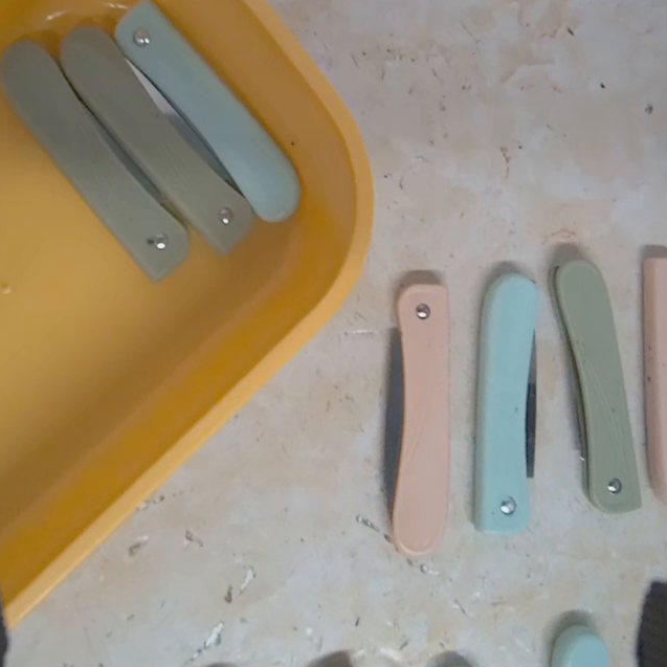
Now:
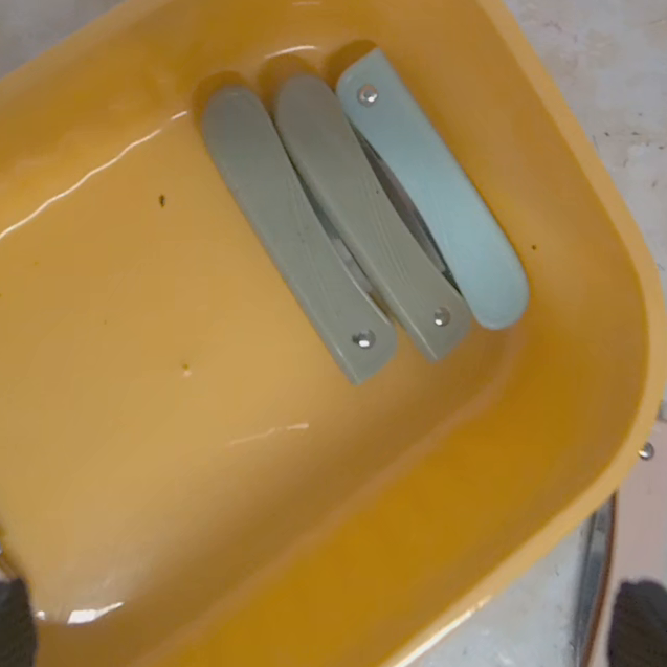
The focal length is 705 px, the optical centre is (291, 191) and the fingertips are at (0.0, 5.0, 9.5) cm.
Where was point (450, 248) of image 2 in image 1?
[228, 158]
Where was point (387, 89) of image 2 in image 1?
[158, 31]
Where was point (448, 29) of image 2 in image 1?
out of view
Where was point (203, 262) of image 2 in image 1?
[13, 196]
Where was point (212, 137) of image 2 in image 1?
[6, 87]
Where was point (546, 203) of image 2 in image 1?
[294, 107]
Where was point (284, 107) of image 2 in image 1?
[67, 54]
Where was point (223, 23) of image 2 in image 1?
out of view
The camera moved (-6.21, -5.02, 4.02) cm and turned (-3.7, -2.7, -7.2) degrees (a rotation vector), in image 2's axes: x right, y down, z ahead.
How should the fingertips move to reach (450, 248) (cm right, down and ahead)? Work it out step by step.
In image 1: (228, 158)
Lens distortion: small
Without the rotation = (228, 158) rotated by (3.7, 2.7, 7.2) degrees = (269, 107)
Disparity in x = 269 - 450 = -181 px
Pixels from centre = 269 - 291 = -22 px
Depth = (focal length · move right - pixels from centre · move ahead) / disparity = (705 · (-6.21) - (-22) · 4.02) / (-181) = (-4378.05 - (-88.44)) / (-181) = -4289.61 / (-181) = 23.7 cm
Right of the camera = (x - centre x) · depth / focal length = (450 - 291) · 23.7 / 705 = 5.3 cm
Down from the camera = (y - centre y) · depth / focal length = (248 - 191) · 23.7 / 705 = 1.9 cm
Offset = (right, down, depth) - fingertips = (5.3, 1.9, 23.7) - (0.0, 5.0, 9.5) = (5.3, -3.1, 14.2) cm
If I closed now, would that point be between the fingertips? no
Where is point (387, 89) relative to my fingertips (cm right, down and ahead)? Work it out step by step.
In image 1: (158, 31)
Lens distortion: small
Without the rotation = (158, 31) rotated by (3.7, 2.7, 7.2) degrees = (214, -30)
Disparity in x = 214 - 387 = -173 px
Pixels from centre = 214 - 291 = -77 px
Depth = (focal length · move right - pixels from centre · move ahead) / disparity = (705 · (-6.21) - (-77) · 4.02) / (-173) = (-4378.05 - (-309.54)) / (-173) = -4068.51 / (-173) = 23.5 cm
Right of the camera ≈ 3.2 cm
Down from the camera ≈ -3.2 cm
Offset = (right, down, depth) - fingertips = (3.2, -3.2, 23.5) - (0.0, 5.0, 9.5) = (3.2, -8.2, 14.0) cm
If I closed now, would that point be between the fingertips? no
